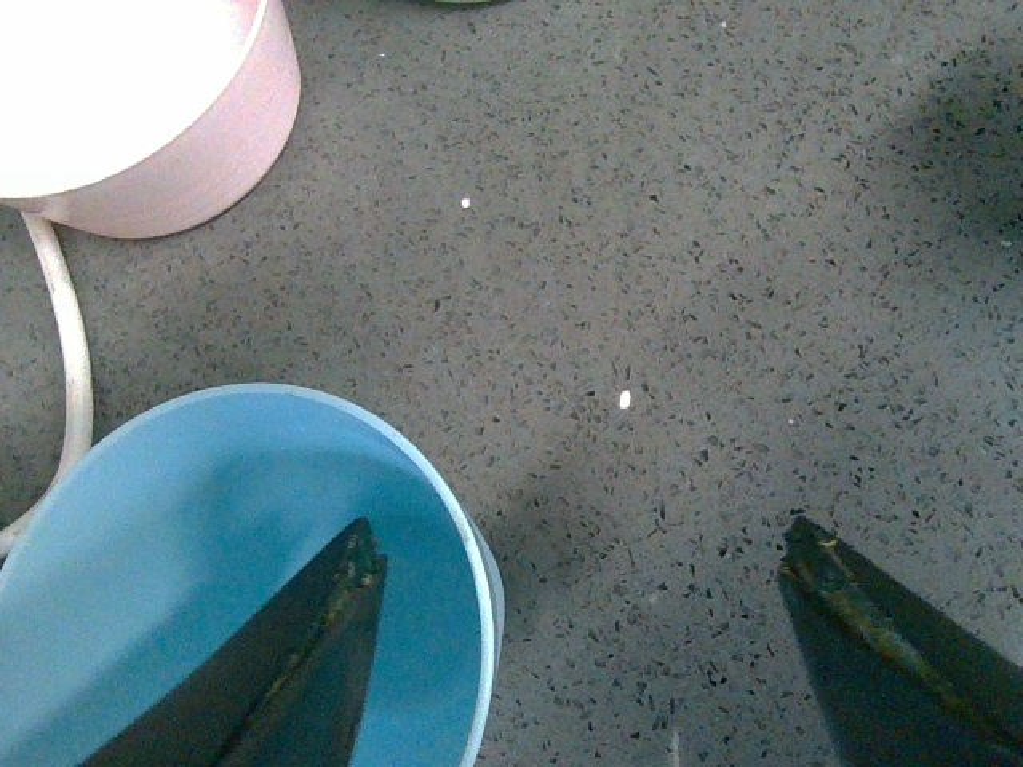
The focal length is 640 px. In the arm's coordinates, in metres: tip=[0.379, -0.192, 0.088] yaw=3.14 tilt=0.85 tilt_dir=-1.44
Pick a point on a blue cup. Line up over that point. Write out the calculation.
Blue cup: at (189, 515)
Where the gripper would land: (579, 558)
Offset right in the picture: about -0.075 m
Offset up in the picture: about 0.004 m
Picture right, in the arm's axes = (cos(yaw), sin(yaw)) = (cos(3.14), sin(3.14)) = (-1.000, 0.002)
Picture up, in the arm's axes = (-sin(yaw), cos(yaw)) = (-0.002, -1.000)
Move = offset right * picture right + offset up * picture up = -0.075 * (-1.000, 0.002) + 0.004 * (-0.002, -1.000) = (0.075, -0.004) m
Target = tip + move = (0.379, -0.192) + (0.075, -0.004) = (0.454, -0.196) m
Distance to move = sqrt(0.075^2 + (-0.004)^2) = 0.075 m
Lined up before the move (within 0.02 m)? 0.075 >= 0.02, so no
